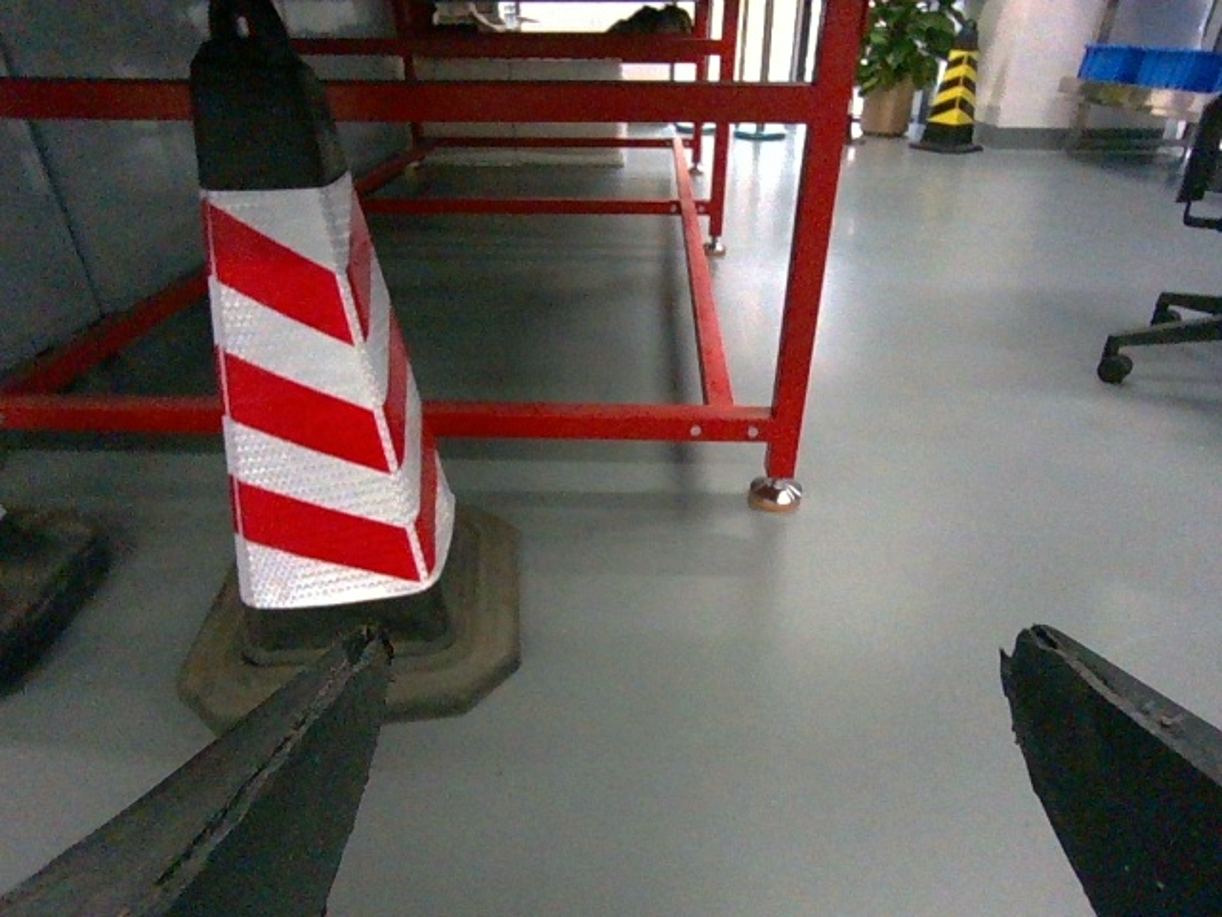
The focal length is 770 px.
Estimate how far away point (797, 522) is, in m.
1.12
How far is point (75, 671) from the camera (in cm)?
86.4
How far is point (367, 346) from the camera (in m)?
0.72
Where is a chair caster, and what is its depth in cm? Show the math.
Location: (774, 495)
Edges: (749, 495), (800, 495)
Apparent size = 800 - 749 = 51 px
Physical size ≈ 7.7 cm
Distance = focal length × physical size / apparent size = 770 × 7.7 / 51 = 116.3 cm
